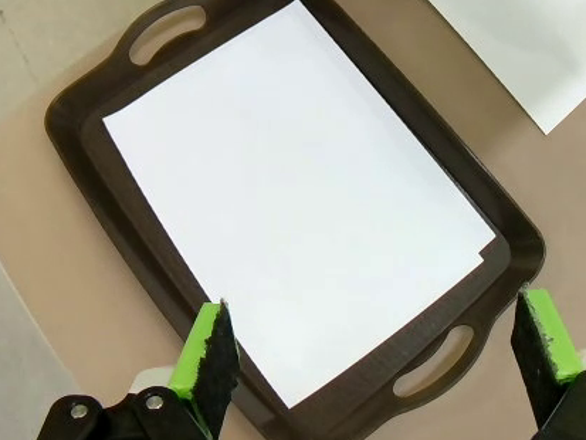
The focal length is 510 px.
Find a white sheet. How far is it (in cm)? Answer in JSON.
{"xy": [308, 212], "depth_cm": 43.5}
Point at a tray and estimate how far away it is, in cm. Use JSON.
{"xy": [311, 433], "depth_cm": 38.7}
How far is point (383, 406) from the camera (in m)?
0.391
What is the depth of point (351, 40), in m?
0.473
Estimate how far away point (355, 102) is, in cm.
46.9
